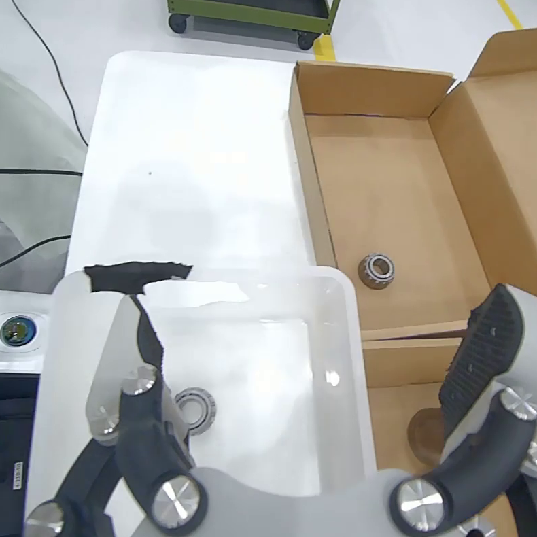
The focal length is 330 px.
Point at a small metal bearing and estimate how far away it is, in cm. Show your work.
Pixel: (376, 267)
Edges: (358, 271), (394, 271)
Size in pixels = 394 - 358 = 36 px
Actual size ≈ 3.7 cm
Distance = focal length · actual size / size in pixels = 330 · 3.7 / 36 = 33.9 cm
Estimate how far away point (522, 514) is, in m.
0.076
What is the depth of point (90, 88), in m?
1.086
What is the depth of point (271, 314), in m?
0.309
